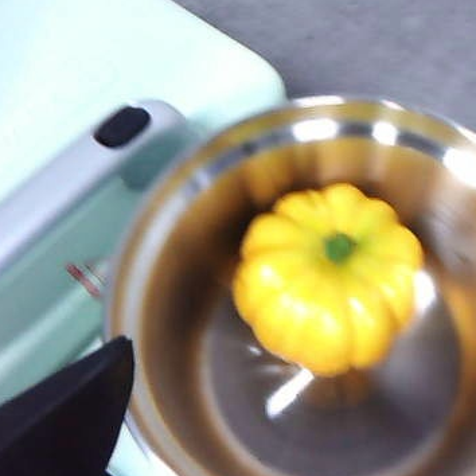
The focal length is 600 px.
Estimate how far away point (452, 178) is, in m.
0.232
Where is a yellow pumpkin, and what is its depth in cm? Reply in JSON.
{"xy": [331, 261], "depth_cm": 24.1}
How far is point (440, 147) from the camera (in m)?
0.229
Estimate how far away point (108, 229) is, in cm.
26.1
